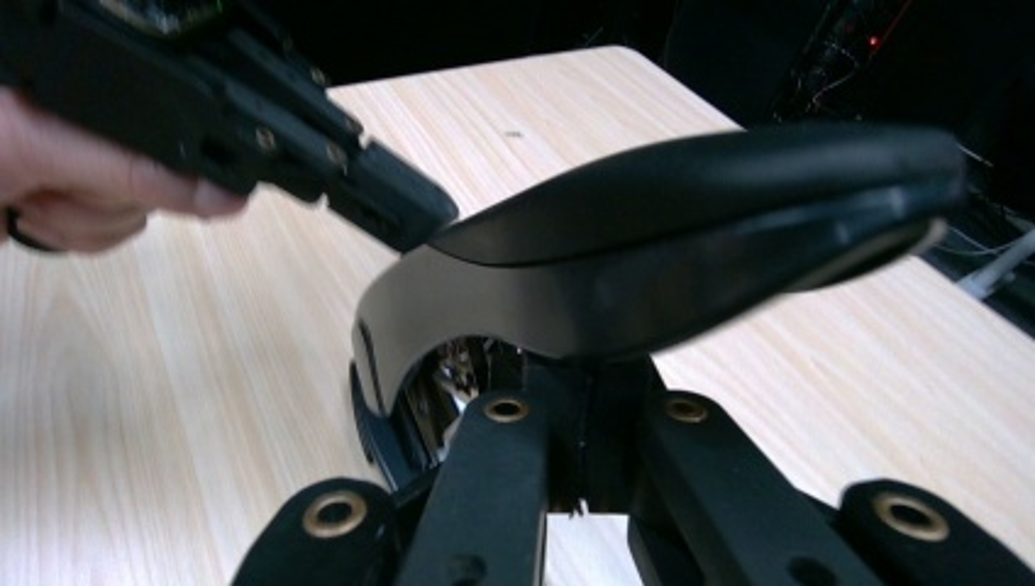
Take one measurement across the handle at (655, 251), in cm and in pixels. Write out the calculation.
True size ≈ 2.3 cm
Edge pixels: (620, 152), (686, 339)
Apparent size = sqrt((686 - 620)^2 + (339 - 152)^2) = 198 px
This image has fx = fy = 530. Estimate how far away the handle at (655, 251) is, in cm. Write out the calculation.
Distance = focal length * true size / apparent size = 530 * 2.3 / 198 = 6.2 cm
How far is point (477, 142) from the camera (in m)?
0.419
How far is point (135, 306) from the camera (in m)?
0.277
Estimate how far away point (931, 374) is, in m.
0.332
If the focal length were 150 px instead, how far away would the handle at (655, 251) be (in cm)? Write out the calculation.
Distance = focal length * true size / apparent size = 150 * 2.3 / 198 = 1.7 cm
